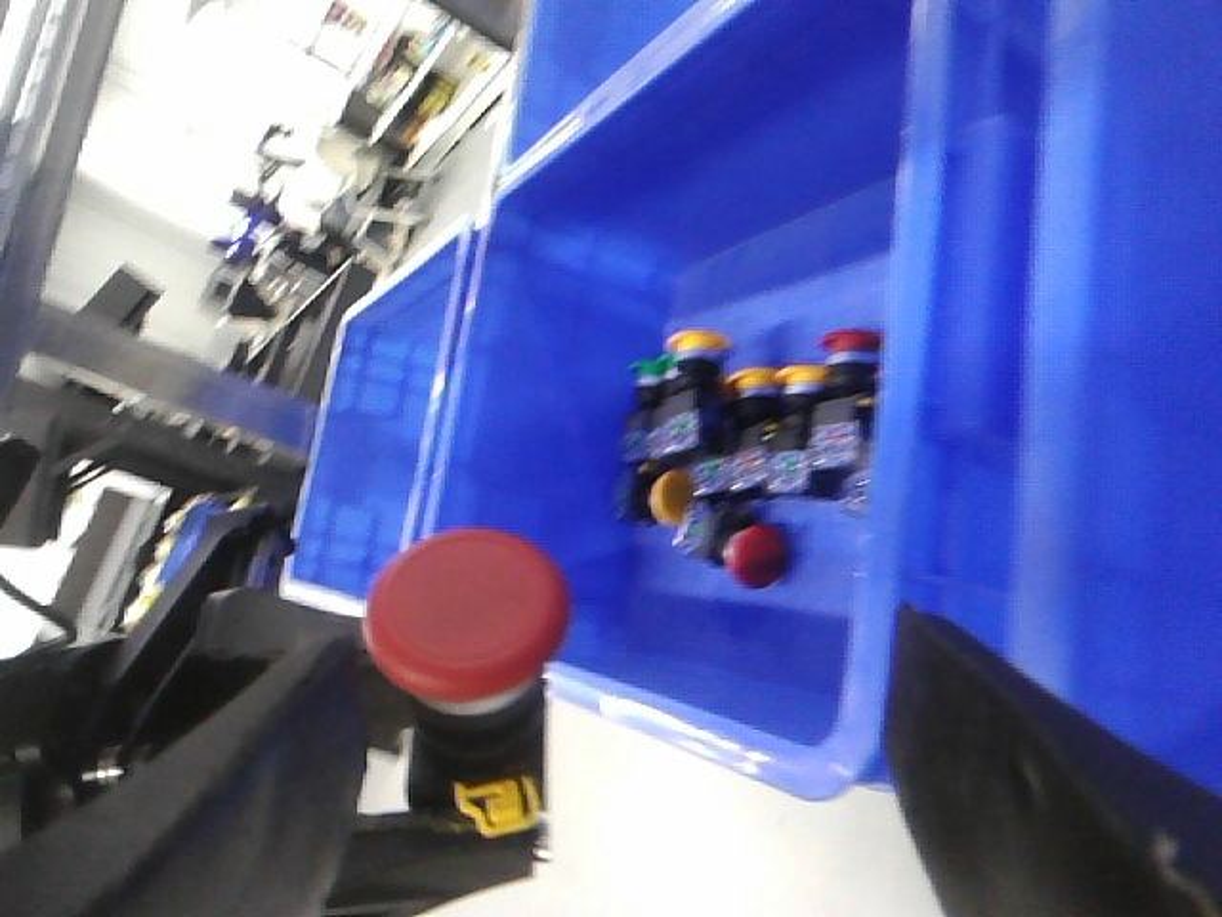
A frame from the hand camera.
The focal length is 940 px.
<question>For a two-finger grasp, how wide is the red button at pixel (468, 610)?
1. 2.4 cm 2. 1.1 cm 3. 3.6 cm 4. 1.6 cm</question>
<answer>3</answer>
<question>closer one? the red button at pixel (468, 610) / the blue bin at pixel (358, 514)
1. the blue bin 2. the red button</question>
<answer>2</answer>
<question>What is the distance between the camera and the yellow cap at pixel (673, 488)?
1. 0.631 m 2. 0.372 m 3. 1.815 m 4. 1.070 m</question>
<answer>1</answer>
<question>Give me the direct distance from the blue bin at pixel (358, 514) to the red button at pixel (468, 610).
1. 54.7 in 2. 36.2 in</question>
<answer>2</answer>
